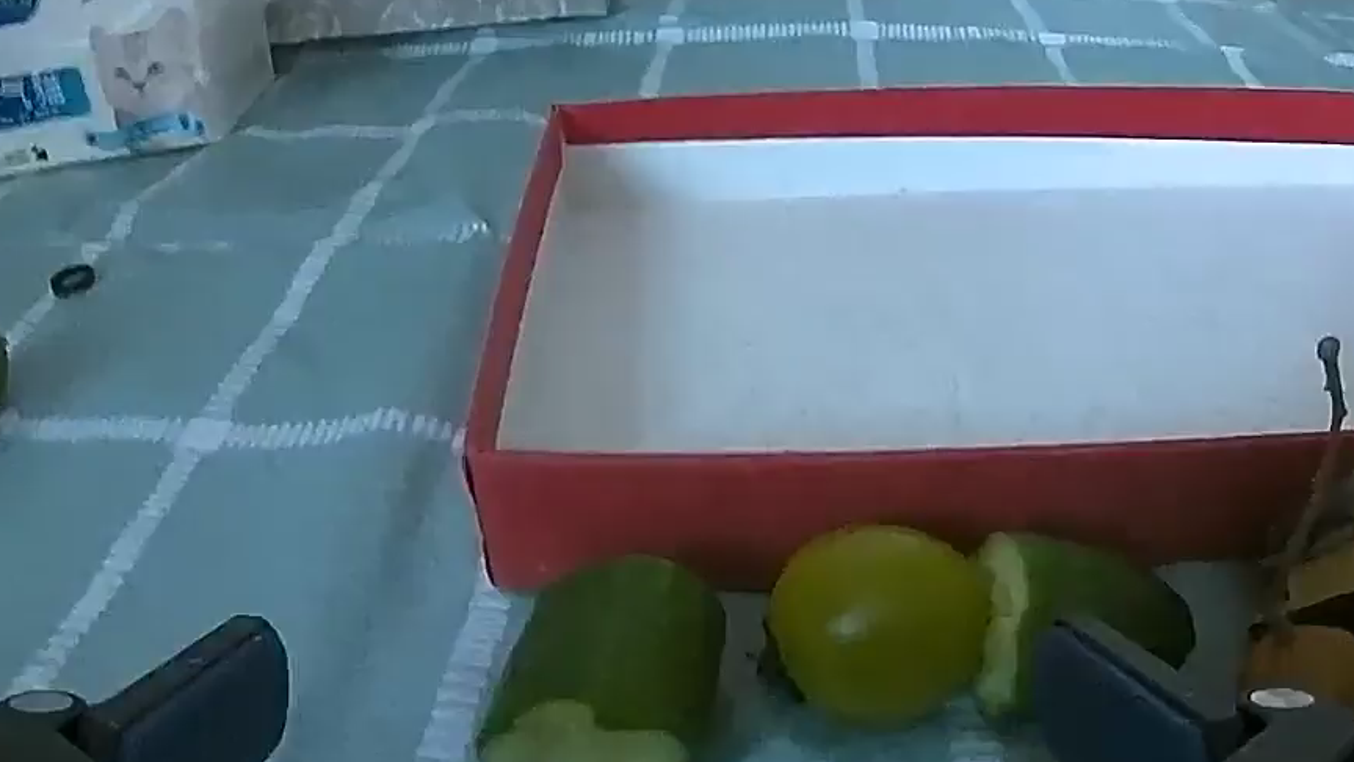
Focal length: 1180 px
(1) Which side should I shove the shallow red box at 950,311 from, right or left, so it slides out of the frame across the closer side edge?
A. left
B. right
Solution: A
(2) After spinning the image a full circle, would the shallow red box at 950,311 lie left or right of centre?
A. right
B. left
Solution: A
